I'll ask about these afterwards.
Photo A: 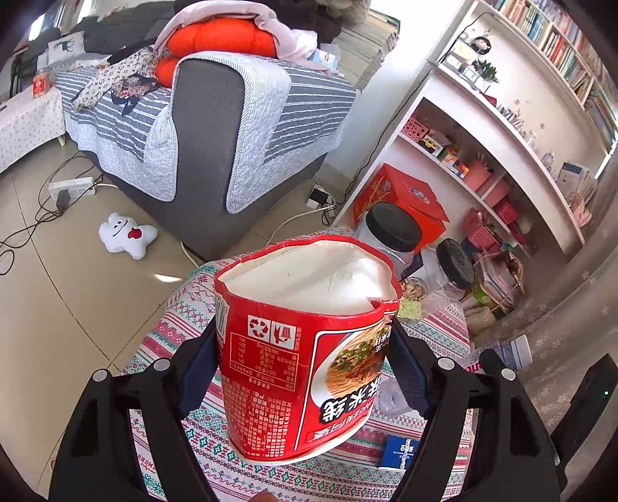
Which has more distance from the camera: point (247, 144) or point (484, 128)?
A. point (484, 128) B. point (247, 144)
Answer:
A. point (484, 128)
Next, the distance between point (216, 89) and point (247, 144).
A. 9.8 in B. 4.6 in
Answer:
B. 4.6 in
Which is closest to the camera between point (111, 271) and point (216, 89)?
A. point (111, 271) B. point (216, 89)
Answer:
B. point (216, 89)
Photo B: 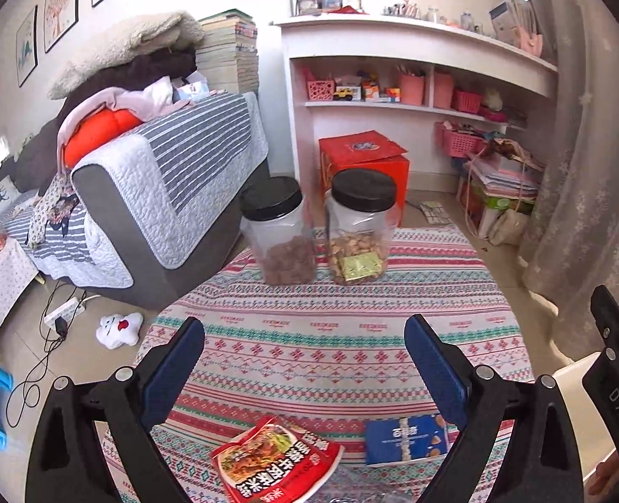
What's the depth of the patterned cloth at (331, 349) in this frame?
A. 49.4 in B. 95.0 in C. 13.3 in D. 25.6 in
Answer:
C. 13.3 in
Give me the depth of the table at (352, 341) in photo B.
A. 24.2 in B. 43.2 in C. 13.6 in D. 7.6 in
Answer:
C. 13.6 in
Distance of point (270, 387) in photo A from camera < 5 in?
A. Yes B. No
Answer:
A. Yes
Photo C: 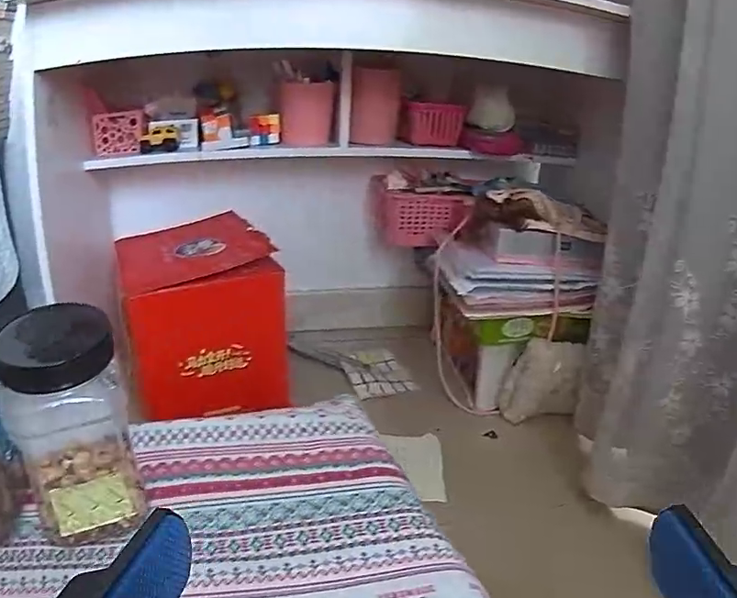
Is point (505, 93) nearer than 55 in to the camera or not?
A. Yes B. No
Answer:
A. Yes
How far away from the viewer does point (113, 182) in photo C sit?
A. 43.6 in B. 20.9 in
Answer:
A. 43.6 in
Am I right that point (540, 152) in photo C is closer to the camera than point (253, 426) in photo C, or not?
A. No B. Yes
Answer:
A. No
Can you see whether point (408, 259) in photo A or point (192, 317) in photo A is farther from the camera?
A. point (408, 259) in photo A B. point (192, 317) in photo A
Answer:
A. point (408, 259) in photo A
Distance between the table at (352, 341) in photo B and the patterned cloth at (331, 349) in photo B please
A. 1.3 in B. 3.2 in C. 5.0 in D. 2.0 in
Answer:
A. 1.3 in
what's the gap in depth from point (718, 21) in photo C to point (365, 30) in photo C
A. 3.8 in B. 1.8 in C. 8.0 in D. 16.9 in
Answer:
C. 8.0 in
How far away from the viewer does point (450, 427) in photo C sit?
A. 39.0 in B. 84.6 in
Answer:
A. 39.0 in
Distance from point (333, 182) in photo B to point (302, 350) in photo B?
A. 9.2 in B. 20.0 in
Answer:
A. 9.2 in
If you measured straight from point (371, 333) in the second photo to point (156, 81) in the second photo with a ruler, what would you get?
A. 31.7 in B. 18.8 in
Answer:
A. 31.7 in
